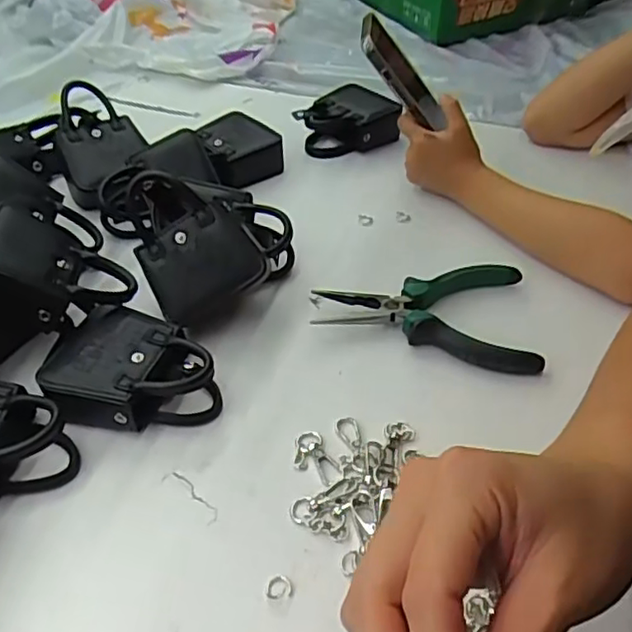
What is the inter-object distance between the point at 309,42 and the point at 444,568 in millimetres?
767

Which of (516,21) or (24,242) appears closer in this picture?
(24,242)

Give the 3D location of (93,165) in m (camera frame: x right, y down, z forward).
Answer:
(-0.185, -0.125, 0.526)

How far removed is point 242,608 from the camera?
30.6cm

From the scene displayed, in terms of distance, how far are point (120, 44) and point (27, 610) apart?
638 mm

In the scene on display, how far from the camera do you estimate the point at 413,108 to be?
536 mm

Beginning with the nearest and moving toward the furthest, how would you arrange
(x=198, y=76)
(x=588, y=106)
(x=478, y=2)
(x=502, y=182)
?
(x=502, y=182), (x=588, y=106), (x=198, y=76), (x=478, y=2)

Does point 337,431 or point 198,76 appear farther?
point 198,76

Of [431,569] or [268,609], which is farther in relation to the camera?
[268,609]

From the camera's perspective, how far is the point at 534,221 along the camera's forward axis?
1.620ft

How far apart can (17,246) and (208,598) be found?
0.234 m

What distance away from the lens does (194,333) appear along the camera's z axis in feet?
1.413

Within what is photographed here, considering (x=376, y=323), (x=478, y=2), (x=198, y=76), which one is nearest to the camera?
(x=376, y=323)

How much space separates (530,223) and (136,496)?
1.148 ft

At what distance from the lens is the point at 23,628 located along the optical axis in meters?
0.296

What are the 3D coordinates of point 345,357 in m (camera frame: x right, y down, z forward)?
(0.020, 0.028, 0.428)

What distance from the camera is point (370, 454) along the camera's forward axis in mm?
367

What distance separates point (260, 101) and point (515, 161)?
28.1 centimetres

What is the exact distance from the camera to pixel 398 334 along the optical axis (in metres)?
0.439

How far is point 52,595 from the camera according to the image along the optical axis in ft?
1.010

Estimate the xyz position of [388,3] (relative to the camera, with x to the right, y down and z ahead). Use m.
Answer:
(0.098, -0.422, 0.856)

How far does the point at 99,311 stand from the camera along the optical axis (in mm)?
407

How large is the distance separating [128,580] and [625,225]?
402 mm
